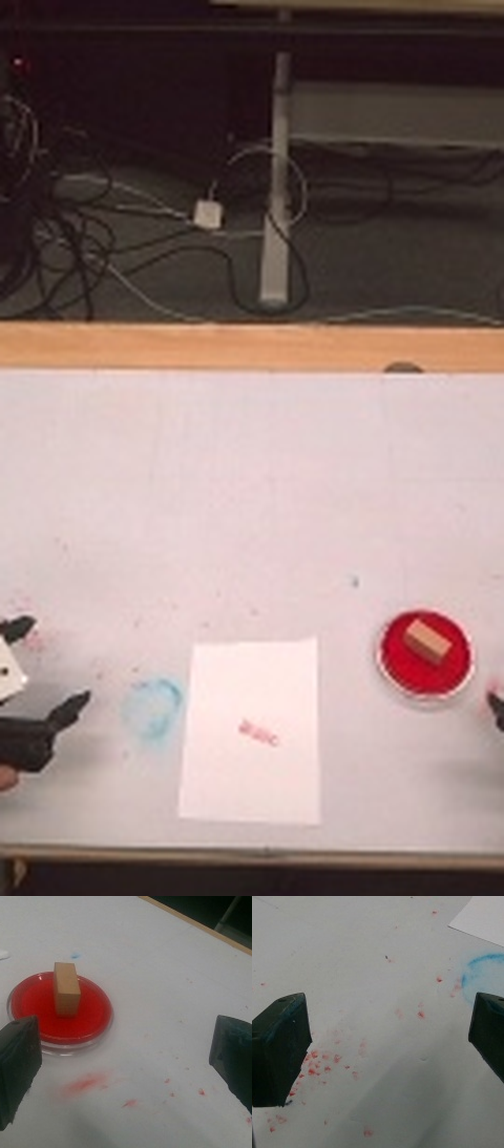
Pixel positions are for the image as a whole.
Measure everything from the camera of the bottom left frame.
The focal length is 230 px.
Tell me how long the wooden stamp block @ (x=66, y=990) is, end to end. 0.039 meters.
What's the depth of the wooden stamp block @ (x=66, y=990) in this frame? 0.150 meters.
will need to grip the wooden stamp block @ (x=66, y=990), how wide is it 0.016 meters.
